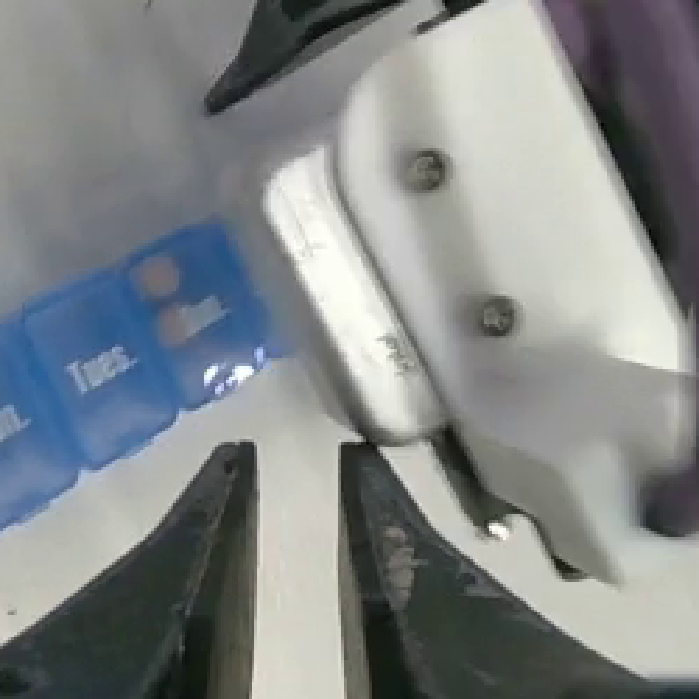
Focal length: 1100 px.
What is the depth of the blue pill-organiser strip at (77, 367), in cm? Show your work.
Actual span ≈ 3.8 cm
Opposite edges: (43, 299), (121, 457)
Span in the image = √((121 − 43)² + (457 − 299)²) = 176 px
Depth = focal length × actual span ÷ span in the image = 1100 × 3.8 ÷ 176 = 23.8 cm
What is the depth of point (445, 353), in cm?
13.3
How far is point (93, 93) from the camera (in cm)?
27.1
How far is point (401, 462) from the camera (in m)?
0.319
